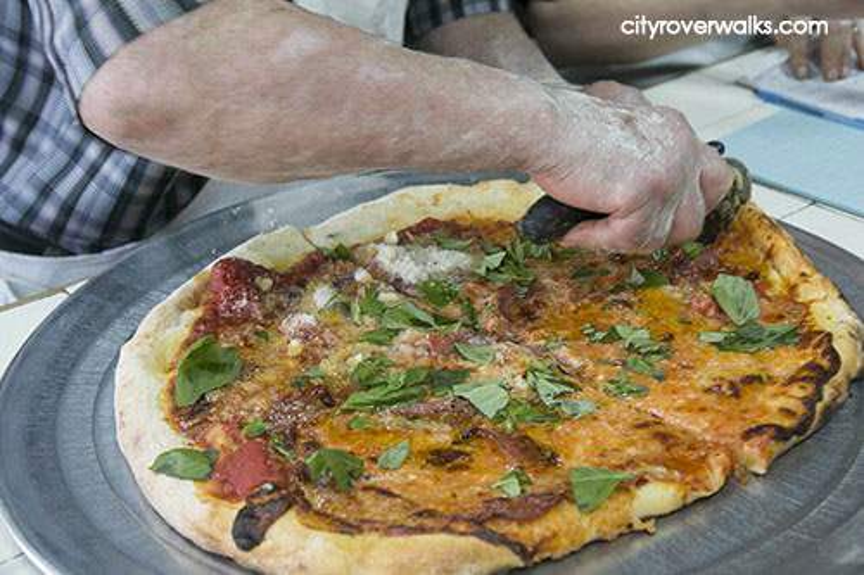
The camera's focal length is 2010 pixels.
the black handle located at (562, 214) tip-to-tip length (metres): 0.14
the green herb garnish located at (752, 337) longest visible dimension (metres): 0.06
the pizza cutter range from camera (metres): 1.29
